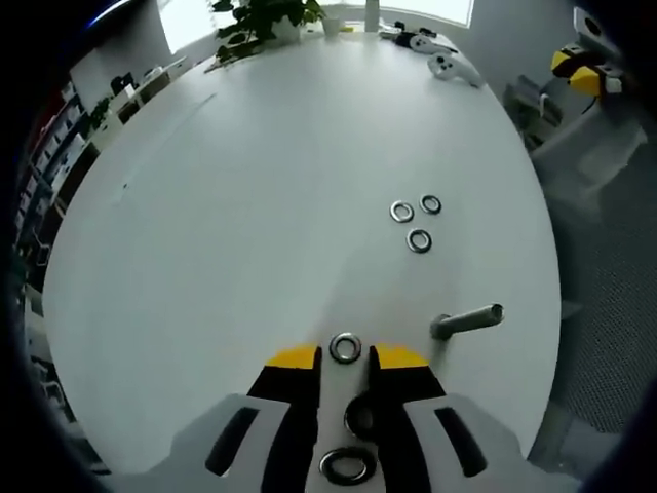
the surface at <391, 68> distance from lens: 315 millimeters
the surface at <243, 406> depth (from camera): 50 millimeters
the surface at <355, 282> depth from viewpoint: 142 millimeters
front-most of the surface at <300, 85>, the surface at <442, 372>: The surface at <442, 372>
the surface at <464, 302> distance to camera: 134 millimeters
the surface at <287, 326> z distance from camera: 131 millimeters
